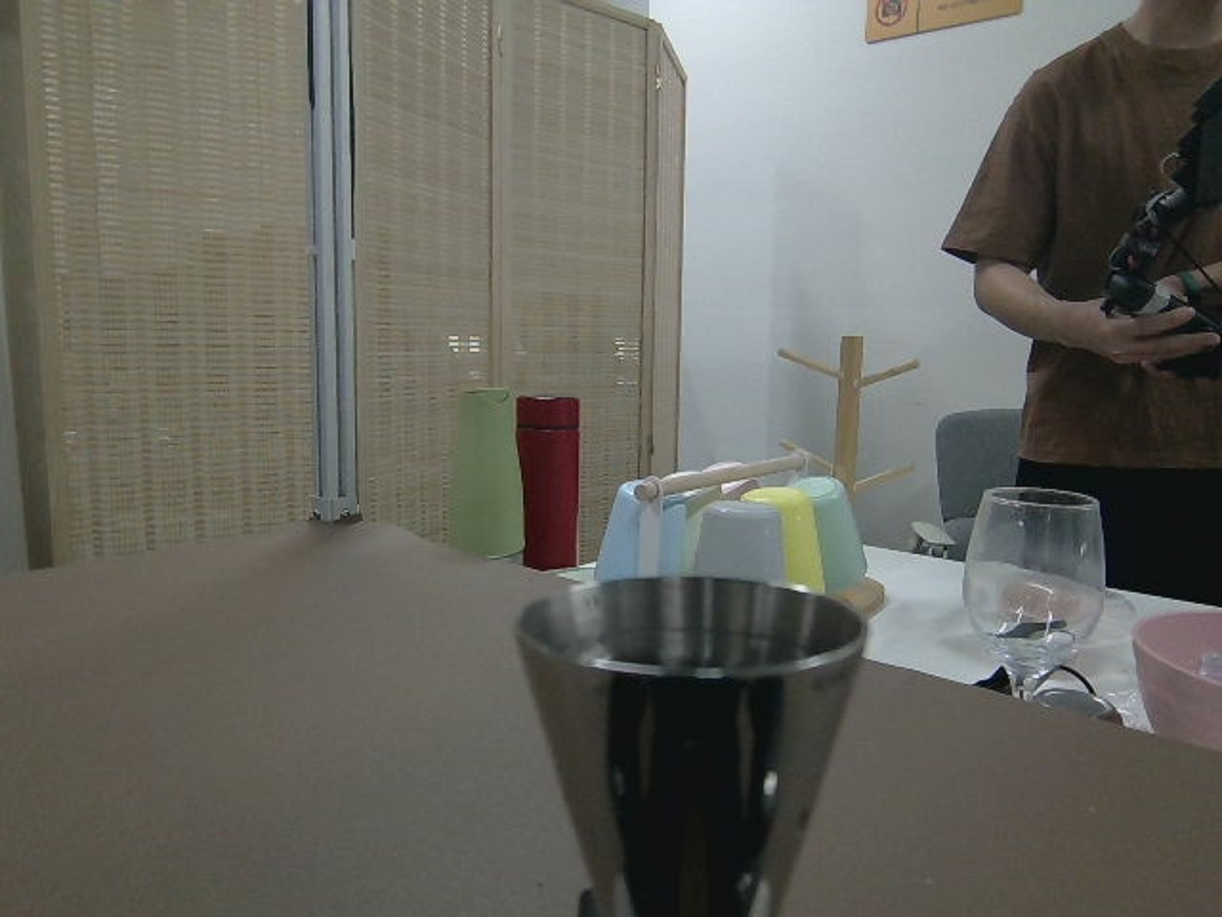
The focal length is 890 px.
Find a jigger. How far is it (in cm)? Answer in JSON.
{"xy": [690, 696], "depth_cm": 10.8}
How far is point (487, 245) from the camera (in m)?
1.66
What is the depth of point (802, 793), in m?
0.12
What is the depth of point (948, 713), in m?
0.43
